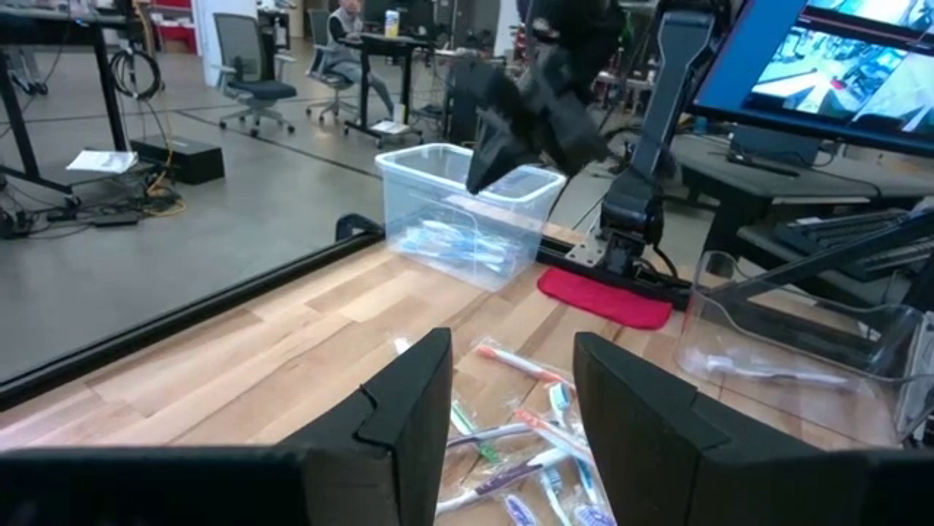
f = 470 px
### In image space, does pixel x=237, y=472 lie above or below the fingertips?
below

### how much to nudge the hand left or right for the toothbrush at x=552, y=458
5.9 centimetres to the right

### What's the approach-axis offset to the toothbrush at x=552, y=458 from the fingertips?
roughly 22.8 centimetres

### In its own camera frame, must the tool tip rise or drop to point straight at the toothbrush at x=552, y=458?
down

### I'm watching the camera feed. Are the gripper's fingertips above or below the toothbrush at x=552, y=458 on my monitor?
above

